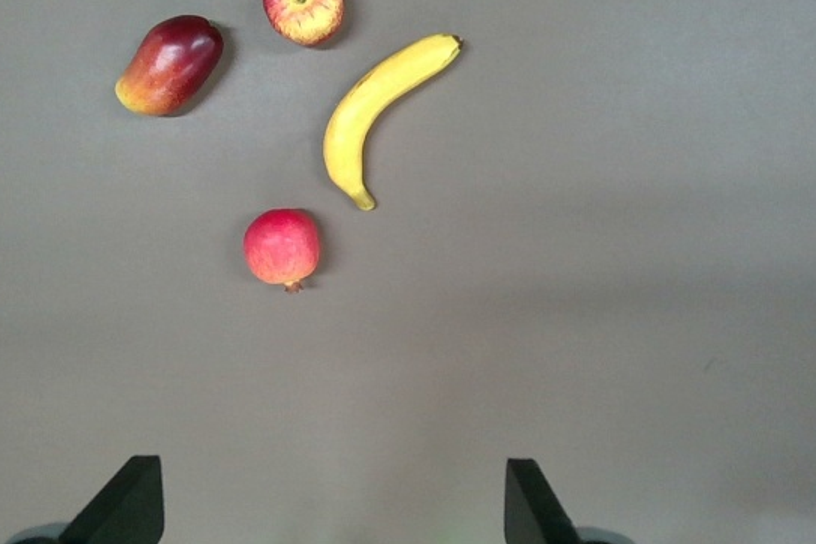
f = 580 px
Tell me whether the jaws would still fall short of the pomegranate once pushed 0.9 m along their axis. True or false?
False
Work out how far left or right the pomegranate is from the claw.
Left: 0.079 m
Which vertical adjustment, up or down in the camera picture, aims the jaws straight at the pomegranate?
Up
